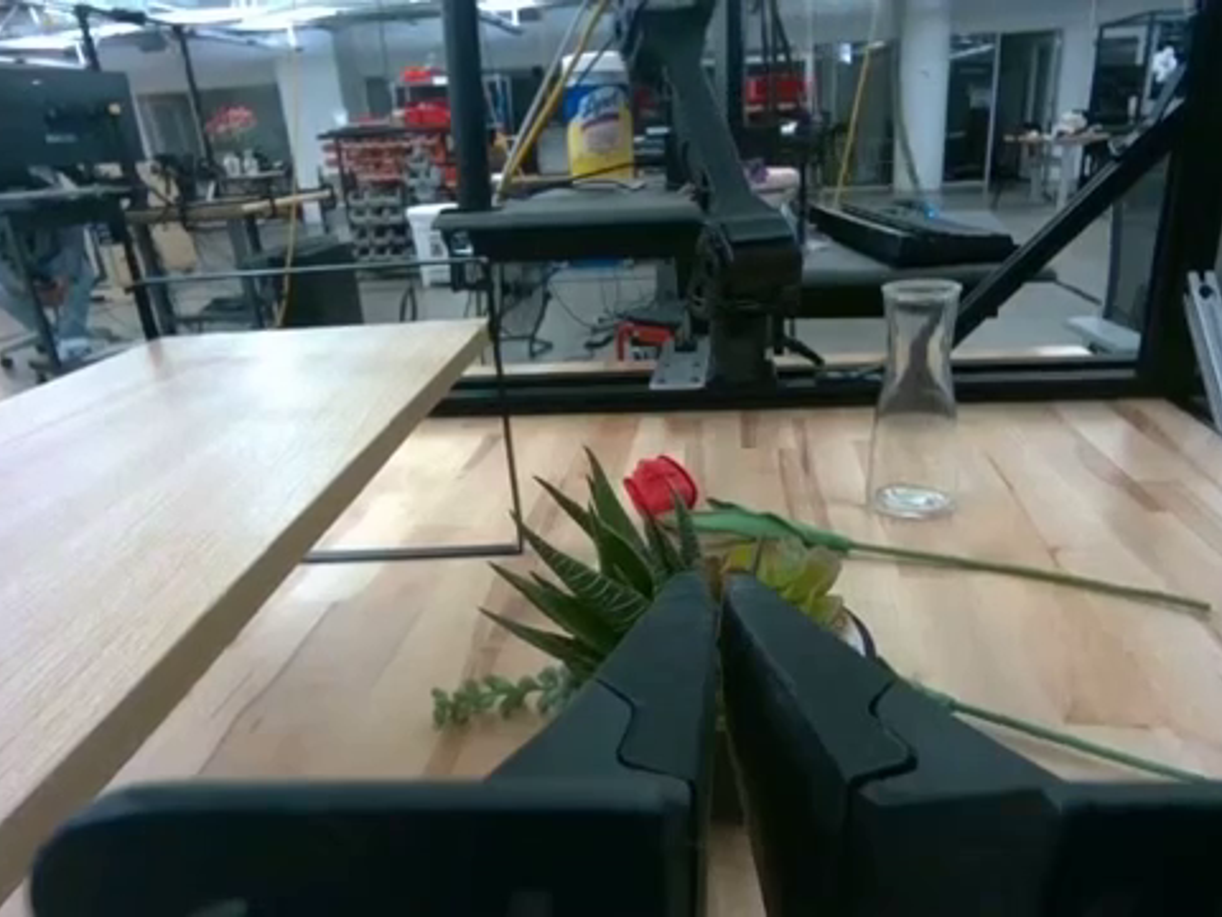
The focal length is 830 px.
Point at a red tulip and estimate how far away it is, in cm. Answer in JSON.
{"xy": [647, 492], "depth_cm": 55.4}
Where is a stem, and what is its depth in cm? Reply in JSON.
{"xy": [953, 561], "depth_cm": 49.3}
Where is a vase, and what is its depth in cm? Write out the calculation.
Location: (915, 424)
Opposite edges: (911, 518), (917, 281)
Size in the image = sqrt((917 - 911)^2 + (518 - 281)^2) = 237 px
Physical size: about 15.6 cm
Distance from the camera = focal length * physical size / size in the image = 830 * 15.6 / 237 = 54.6 cm
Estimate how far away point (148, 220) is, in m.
3.399
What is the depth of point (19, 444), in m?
0.314
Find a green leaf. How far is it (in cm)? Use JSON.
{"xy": [574, 615], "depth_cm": 30.1}
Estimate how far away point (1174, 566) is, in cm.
47.9
